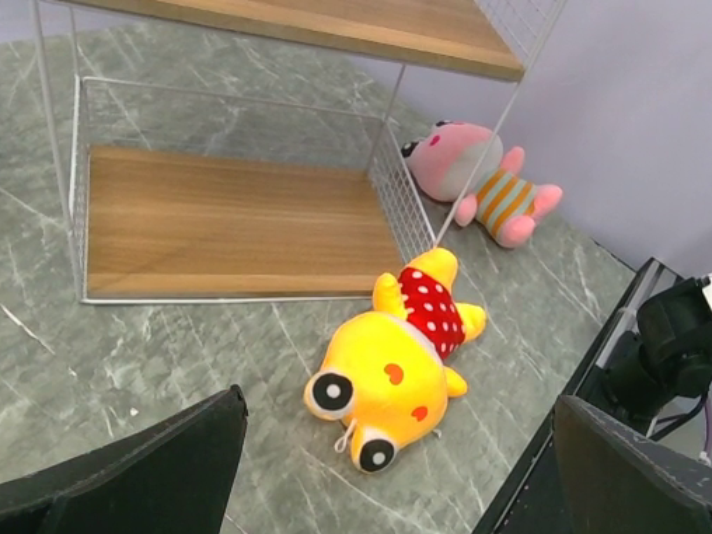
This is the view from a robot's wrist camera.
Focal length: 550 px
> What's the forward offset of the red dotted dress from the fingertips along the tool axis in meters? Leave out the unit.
0.254
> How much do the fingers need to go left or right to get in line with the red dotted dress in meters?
right 0.011
